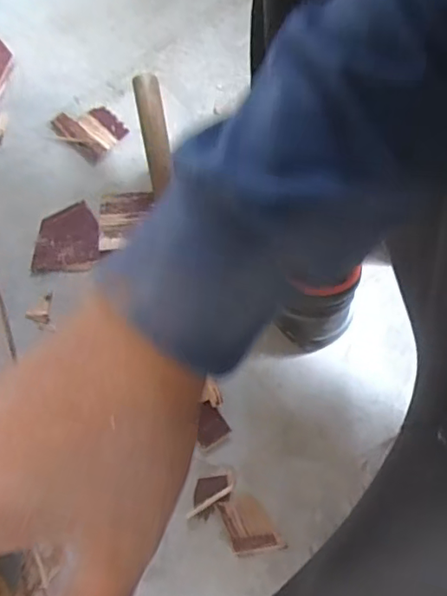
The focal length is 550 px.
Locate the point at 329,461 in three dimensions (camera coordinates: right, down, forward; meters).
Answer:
(0.122, 0.188, 0.623)

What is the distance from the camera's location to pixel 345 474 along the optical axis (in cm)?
62.5

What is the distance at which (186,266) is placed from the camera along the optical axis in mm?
175

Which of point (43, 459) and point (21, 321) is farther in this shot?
point (21, 321)

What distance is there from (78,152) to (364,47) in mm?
601

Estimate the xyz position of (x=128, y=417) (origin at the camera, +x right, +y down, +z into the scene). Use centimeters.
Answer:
(-3.0, 3.9, 17.4)

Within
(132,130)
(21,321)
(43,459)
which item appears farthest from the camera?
(132,130)

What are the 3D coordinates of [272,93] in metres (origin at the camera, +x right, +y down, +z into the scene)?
(0.016, -0.067, 0.182)

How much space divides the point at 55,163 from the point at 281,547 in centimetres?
54.1

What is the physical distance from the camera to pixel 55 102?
743 millimetres

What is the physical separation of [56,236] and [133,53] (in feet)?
0.999

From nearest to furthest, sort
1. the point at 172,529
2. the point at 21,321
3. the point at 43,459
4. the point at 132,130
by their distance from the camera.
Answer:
the point at 43,459 < the point at 172,529 < the point at 21,321 < the point at 132,130

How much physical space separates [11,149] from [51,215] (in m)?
0.113

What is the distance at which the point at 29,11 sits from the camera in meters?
0.789

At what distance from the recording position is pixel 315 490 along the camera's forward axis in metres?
0.614

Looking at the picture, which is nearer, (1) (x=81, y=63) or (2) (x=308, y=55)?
(2) (x=308, y=55)

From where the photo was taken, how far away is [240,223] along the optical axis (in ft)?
0.563

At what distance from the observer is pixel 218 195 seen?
0.171 metres

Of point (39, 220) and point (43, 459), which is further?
point (39, 220)

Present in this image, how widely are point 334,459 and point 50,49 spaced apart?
2.187 feet

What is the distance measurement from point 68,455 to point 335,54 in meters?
0.151

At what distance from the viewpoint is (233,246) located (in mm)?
173

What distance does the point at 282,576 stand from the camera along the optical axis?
57.9 cm
